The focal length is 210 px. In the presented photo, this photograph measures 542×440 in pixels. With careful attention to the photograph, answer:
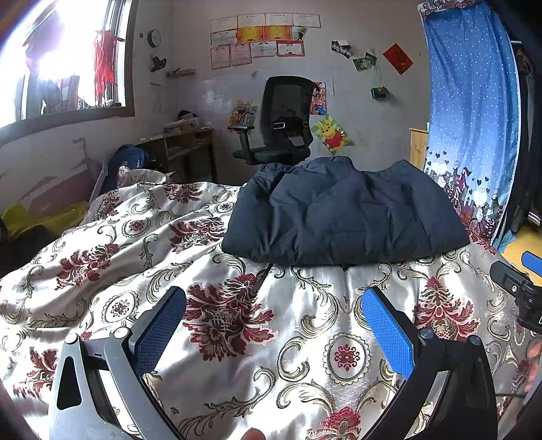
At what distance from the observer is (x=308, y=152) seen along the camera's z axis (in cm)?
134.1

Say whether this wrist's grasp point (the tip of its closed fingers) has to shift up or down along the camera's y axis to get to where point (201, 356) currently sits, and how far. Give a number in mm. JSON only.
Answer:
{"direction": "down", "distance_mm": 109}

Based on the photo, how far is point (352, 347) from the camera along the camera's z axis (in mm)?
231

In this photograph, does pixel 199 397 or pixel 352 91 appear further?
pixel 352 91

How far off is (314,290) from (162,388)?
27.9 cm

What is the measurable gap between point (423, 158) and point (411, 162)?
6.70 inches

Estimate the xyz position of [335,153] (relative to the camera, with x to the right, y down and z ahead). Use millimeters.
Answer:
(682, -801, 2048)

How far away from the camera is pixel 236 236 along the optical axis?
36.6cm

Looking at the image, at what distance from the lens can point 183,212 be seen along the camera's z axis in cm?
60.5

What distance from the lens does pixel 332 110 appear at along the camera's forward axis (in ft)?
5.995

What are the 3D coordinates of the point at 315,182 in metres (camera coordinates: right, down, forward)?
(0.091, -0.096, 0.420)

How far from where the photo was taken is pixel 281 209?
1.293 ft

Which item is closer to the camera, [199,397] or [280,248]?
[199,397]

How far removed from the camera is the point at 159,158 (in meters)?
0.958

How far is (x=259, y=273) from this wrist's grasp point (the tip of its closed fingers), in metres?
0.257

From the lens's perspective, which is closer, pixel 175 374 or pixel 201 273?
pixel 175 374

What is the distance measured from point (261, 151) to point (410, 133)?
75.48 inches

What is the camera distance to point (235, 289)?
33.5 cm

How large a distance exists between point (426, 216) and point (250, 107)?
196.0cm

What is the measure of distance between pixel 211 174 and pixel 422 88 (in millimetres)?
2769

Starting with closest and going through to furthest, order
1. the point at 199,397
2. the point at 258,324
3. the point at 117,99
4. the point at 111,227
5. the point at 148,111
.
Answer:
1. the point at 199,397
2. the point at 258,324
3. the point at 111,227
4. the point at 117,99
5. the point at 148,111

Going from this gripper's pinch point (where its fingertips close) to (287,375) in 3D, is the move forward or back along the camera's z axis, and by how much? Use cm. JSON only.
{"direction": "forward", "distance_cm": 8.0}

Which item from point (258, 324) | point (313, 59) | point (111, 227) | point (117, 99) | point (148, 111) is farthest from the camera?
point (313, 59)

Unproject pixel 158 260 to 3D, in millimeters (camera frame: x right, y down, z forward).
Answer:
(-252, 72, 405)

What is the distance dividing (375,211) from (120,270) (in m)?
0.512

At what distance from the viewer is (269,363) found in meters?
0.229

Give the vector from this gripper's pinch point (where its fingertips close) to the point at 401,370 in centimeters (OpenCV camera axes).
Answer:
(5.2, 2.3, -7.4)
